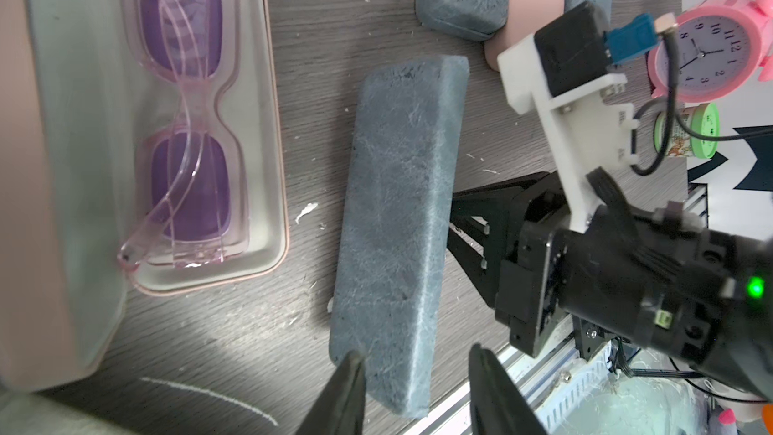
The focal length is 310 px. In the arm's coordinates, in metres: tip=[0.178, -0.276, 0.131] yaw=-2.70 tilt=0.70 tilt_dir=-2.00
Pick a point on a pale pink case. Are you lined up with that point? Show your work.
Pale pink case: at (272, 122)
Spot straight below the gripper: (313, 274)
Gap right in the picture ≈ -0.022 m
Gap up in the picture ≈ 0.086 m
Picture right, in the arm's axes = (cos(yaw), sin(yaw)) = (cos(-2.70), sin(-2.70)) = (-0.904, -0.427)
Picture up, in the arm's axes = (-sin(yaw), cos(yaw)) = (0.427, -0.904)
Move = gap right × picture right + gap up × picture up = -0.022 × (-0.904, -0.427) + 0.086 × (0.427, -0.904) = (0.057, -0.068) m
Target = tip + move = (0.178, -0.276) + (0.057, -0.068) = (0.235, -0.344) m
Distance to move = √(0.057² + (-0.068)²) = 0.089 m
Lined up (within 0.02 m)? 0.089 ≥ 0.02, so no
